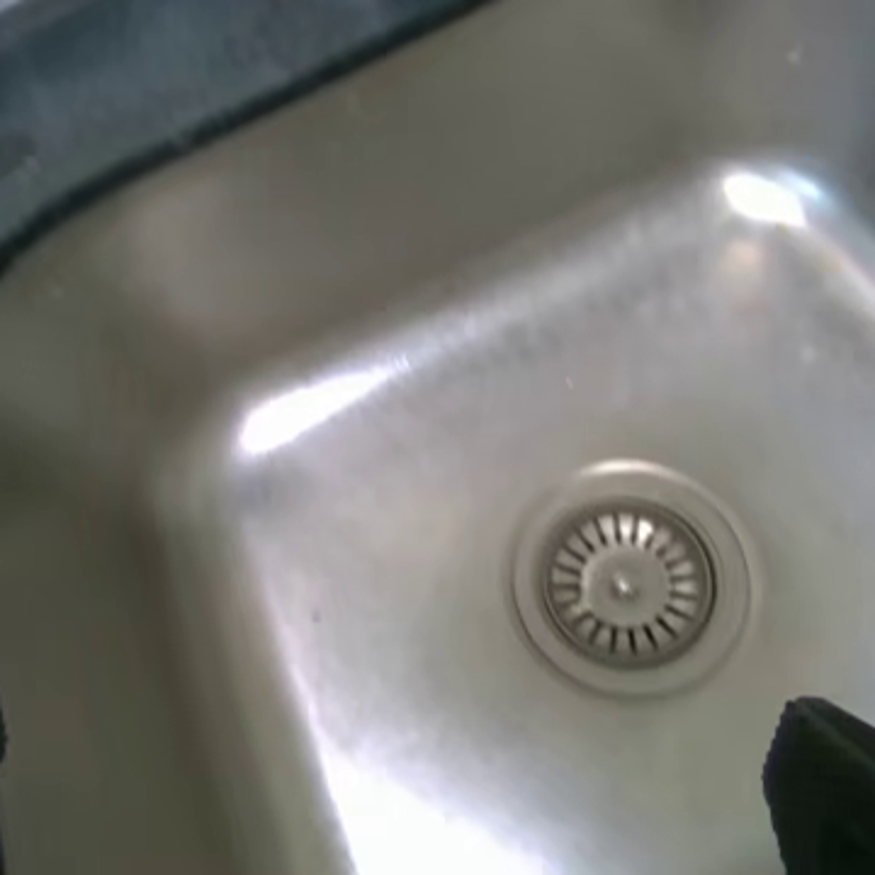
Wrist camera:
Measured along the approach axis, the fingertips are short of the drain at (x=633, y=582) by 23.4 cm.
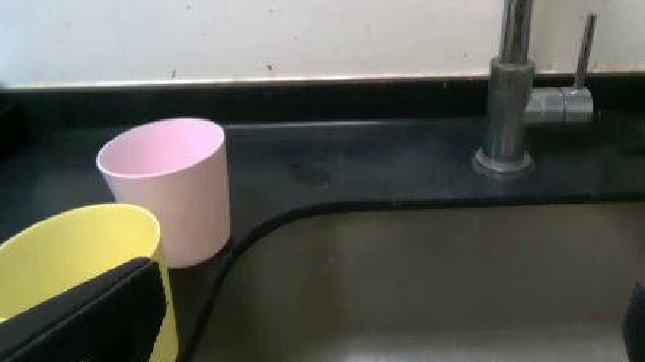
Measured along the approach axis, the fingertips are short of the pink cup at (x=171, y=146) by 22.1 cm.
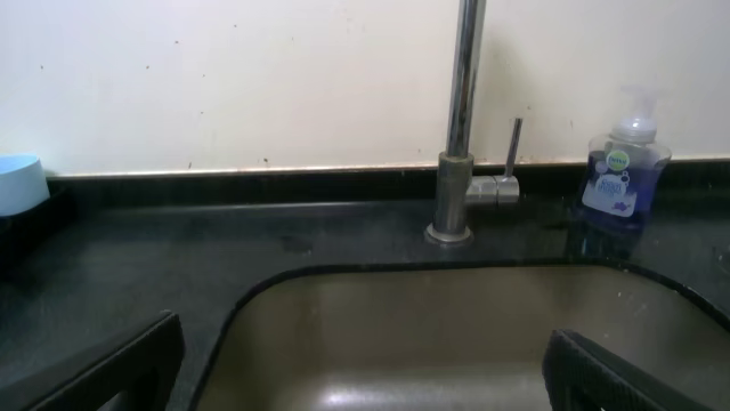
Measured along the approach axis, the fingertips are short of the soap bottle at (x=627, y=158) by 31.5 cm.
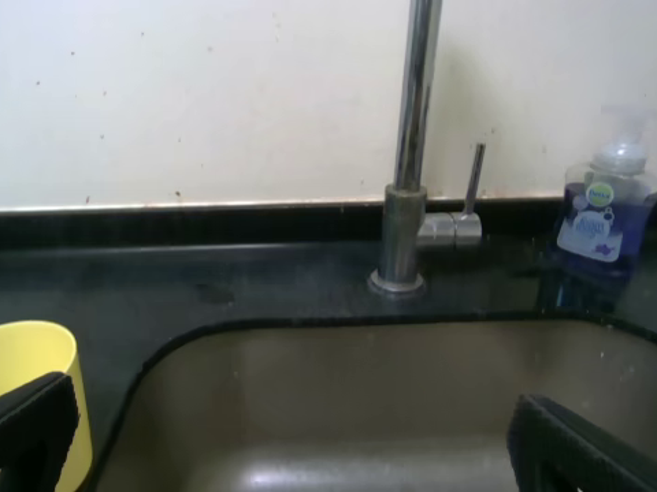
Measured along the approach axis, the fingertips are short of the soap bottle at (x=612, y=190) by 31.4 cm.
